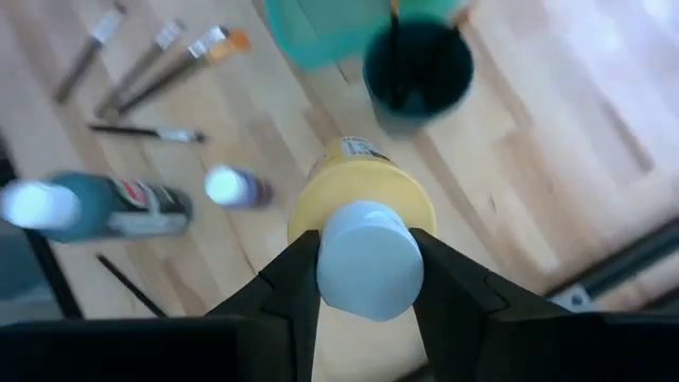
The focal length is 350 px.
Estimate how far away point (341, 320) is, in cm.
34.3
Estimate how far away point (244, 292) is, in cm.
6.6
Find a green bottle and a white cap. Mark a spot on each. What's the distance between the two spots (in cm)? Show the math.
Green bottle: pixel (81, 206), depth: about 22.1 cm
White cap: pixel (371, 268), depth: about 8.3 cm
Offset across the image: about 17.5 cm
Depth offset = 22.1 - 8.3 = 13.8 cm
Total distance = sqrt(offset across the image^2 + depth offset^2) = sqrt(17.5^2 + 13.8^2) = 22.3 cm
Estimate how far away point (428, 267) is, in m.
0.09
